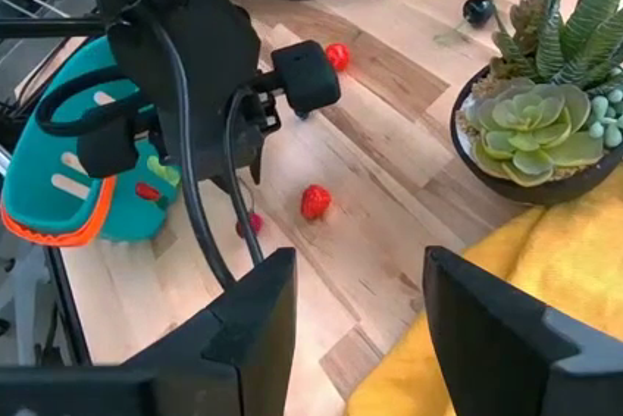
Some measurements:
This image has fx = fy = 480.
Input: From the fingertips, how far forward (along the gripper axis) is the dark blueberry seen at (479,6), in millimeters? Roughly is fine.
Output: 318 millimetres along the approach axis.
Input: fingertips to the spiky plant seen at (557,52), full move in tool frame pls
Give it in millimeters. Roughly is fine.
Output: It needs 111 millimetres right, 34 millimetres up and 158 millimetres forward.
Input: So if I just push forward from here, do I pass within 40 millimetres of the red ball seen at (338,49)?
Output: yes
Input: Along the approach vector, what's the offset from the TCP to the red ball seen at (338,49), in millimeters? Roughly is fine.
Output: Approx. 364 millimetres.
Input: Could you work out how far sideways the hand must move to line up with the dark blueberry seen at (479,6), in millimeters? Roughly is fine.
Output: That's 118 millimetres right.
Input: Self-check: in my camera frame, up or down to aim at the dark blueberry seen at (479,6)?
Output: Move up in the image.
